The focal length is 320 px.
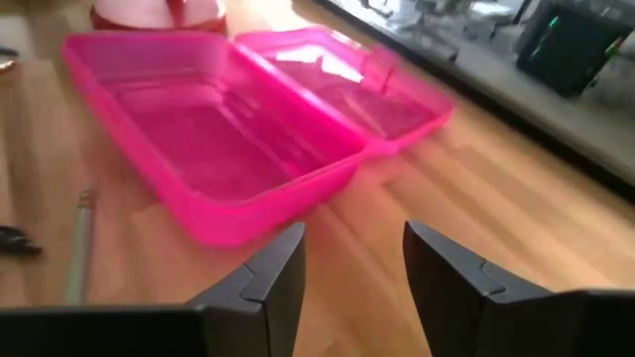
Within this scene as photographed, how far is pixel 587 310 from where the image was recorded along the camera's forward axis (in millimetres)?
38

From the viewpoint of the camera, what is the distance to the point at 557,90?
2.434 m

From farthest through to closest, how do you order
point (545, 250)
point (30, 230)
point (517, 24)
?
1. point (517, 24)
2. point (545, 250)
3. point (30, 230)

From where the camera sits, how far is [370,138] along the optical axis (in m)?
0.235

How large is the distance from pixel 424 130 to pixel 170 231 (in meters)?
0.214

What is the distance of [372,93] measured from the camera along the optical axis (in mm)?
341

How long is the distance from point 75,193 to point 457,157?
295mm

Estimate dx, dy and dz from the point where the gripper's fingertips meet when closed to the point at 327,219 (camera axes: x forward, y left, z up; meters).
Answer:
(0.114, 0.008, -0.009)

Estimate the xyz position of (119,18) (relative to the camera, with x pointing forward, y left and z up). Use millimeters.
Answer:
(335, 215, 169)

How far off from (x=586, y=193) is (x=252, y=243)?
11.07 inches

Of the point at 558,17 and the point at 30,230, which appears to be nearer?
the point at 30,230

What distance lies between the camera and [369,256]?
0.206 meters

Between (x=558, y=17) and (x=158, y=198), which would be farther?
(x=558, y=17)

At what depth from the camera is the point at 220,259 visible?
19.2 centimetres

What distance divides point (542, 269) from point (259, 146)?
0.733ft

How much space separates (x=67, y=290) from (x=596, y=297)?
215 millimetres

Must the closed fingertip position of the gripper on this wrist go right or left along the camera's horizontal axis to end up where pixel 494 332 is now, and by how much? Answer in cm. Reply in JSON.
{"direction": "right", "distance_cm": 2.0}

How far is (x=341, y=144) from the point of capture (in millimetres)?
250

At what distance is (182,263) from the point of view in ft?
0.611

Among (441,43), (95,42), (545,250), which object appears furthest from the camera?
(441,43)

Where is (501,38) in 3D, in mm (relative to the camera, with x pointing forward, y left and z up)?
(3021, -1676, 1336)

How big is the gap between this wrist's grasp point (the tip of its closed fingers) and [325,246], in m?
0.101

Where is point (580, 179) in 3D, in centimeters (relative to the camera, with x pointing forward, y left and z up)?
(28.7, -23.1, 0.0)

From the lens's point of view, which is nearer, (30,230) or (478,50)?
(30,230)

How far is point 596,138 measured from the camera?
2046 mm

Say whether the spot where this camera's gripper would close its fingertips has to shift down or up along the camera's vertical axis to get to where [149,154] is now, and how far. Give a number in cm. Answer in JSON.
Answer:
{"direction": "up", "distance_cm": 3.2}

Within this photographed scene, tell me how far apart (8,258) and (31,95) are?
0.168 meters
